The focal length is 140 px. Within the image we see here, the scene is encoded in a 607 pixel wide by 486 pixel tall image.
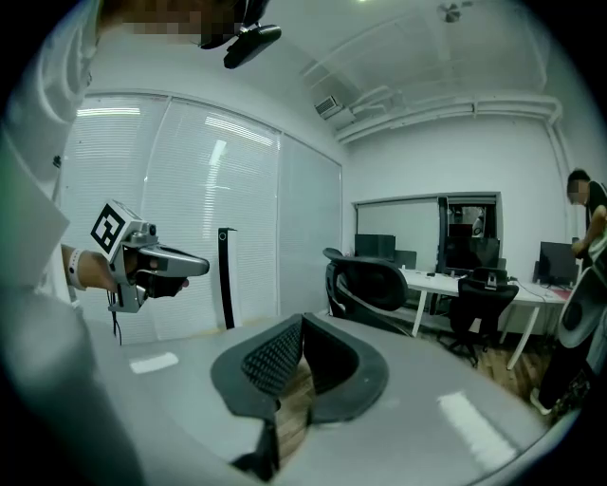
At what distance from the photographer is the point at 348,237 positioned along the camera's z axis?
7.679 ft

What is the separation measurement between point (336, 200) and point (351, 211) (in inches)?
17.51

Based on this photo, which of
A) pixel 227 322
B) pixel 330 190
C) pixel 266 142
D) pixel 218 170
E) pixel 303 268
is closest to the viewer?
pixel 227 322

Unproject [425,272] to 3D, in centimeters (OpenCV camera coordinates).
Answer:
(154.5, 35.7, 143.8)

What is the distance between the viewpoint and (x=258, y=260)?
1336mm

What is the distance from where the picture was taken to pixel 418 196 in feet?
5.288

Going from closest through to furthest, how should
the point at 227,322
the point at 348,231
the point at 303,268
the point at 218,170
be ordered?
1. the point at 227,322
2. the point at 218,170
3. the point at 303,268
4. the point at 348,231

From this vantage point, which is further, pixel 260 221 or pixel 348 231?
pixel 348 231

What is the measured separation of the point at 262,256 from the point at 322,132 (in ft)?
6.581

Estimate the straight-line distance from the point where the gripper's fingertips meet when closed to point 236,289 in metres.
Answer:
0.927

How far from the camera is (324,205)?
1930 millimetres

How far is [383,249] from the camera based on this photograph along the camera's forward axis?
178.8 centimetres

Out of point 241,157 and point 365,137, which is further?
point 365,137

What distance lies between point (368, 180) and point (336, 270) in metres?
2.275

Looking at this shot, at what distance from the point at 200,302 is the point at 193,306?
0.226ft

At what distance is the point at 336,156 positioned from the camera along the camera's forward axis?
2.053 meters

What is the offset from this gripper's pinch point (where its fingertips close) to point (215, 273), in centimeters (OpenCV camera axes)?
(-69.5, 19.0, 95.7)

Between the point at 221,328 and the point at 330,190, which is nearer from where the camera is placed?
the point at 221,328

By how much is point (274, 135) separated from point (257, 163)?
44.1 cm

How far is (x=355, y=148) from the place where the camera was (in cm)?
220.9

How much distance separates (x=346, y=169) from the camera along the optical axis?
225.1 centimetres

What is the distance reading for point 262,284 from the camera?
1.373 metres

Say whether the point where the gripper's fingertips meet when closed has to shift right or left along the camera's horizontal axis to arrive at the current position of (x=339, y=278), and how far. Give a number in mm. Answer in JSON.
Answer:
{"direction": "right", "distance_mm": 116}

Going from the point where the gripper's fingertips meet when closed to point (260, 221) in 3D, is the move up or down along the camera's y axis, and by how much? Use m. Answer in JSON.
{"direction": "up", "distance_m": 0.268}

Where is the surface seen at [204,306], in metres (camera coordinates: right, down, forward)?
(-0.794, 0.508, 0.990)

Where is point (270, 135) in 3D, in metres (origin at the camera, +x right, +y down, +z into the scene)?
(-0.329, -1.179, 1.313)

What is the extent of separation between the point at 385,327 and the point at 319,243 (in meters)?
1.636
